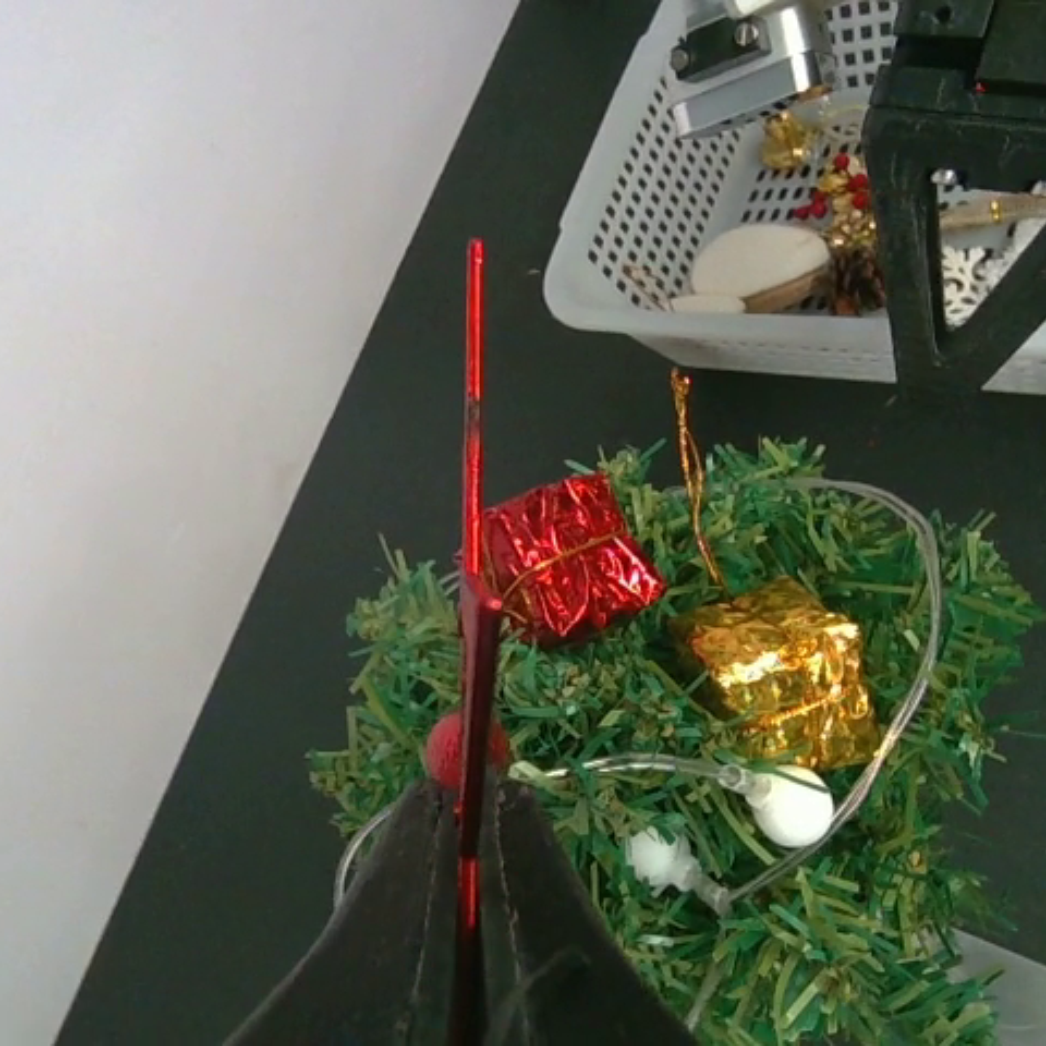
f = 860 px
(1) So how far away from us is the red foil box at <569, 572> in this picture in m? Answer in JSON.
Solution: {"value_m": 0.191}
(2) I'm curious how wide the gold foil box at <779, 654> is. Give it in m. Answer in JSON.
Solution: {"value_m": 0.033}
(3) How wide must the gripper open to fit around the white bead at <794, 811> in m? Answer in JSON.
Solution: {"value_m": 0.015}
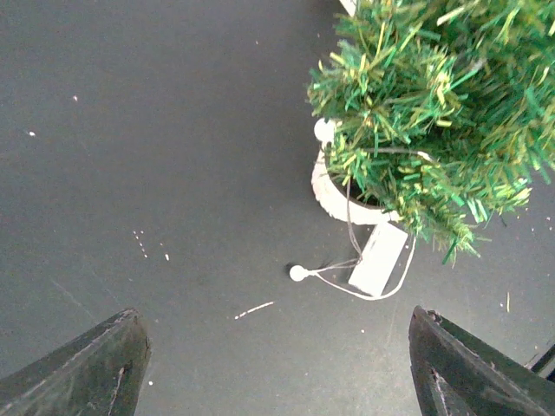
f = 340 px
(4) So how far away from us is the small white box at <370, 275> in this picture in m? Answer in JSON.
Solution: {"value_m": 0.362}
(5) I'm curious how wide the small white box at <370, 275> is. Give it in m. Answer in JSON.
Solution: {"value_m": 0.035}
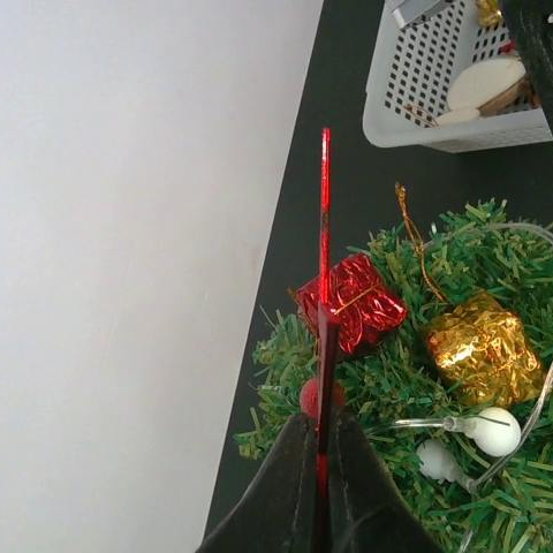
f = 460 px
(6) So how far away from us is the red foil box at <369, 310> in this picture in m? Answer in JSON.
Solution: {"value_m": 0.175}
